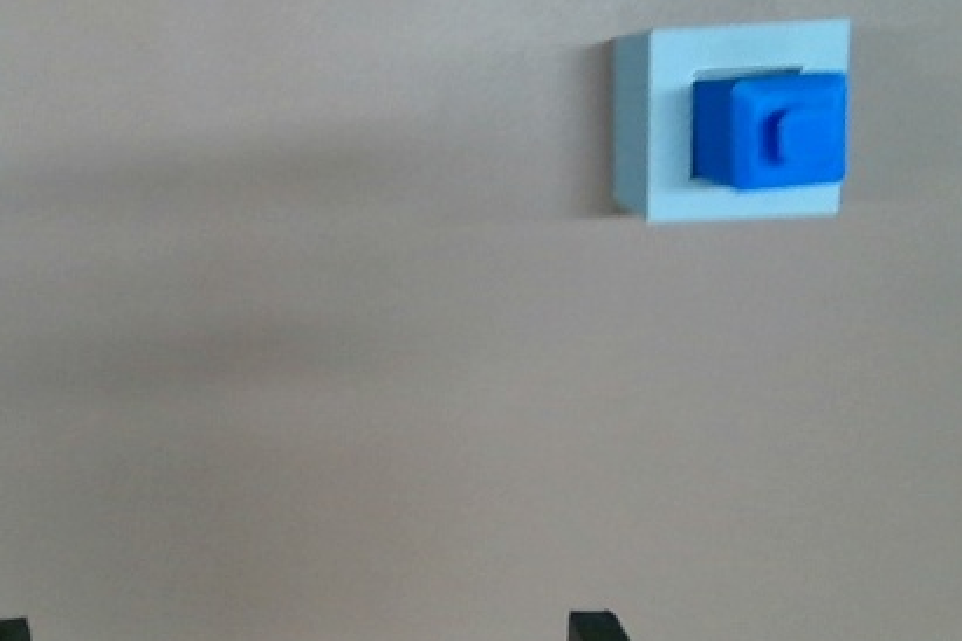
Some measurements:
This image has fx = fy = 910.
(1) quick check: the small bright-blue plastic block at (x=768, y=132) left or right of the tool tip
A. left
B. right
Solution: B
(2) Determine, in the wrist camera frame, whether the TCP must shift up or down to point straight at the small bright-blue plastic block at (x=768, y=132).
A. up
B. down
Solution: A
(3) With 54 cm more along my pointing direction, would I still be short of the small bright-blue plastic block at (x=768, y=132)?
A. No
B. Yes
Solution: A
